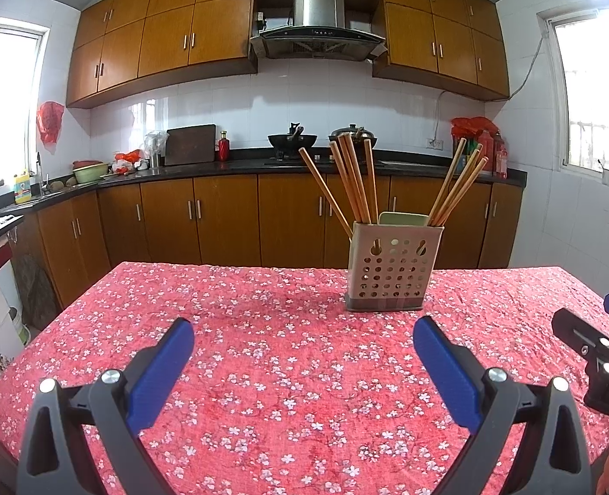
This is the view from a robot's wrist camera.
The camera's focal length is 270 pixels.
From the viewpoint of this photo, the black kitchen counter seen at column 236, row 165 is 1.5 m away.
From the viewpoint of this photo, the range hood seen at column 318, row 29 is 1.2 m away.
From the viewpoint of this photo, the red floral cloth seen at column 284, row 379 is 0.3 m away.
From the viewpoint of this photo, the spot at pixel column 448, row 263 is 1.7 m away.
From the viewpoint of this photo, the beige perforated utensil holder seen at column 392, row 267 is 0.4 m away.
